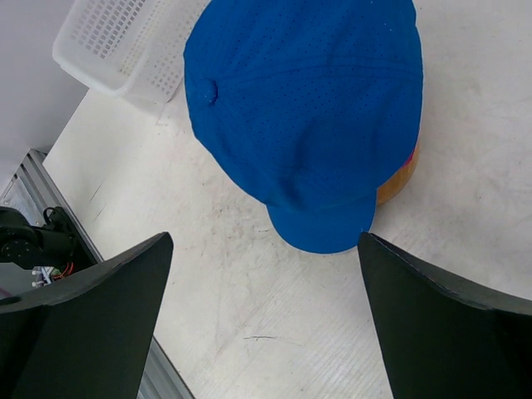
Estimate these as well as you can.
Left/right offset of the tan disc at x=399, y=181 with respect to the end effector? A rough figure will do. 6 inches right
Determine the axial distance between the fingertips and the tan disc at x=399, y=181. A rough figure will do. about 6 inches
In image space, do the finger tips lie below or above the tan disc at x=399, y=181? below
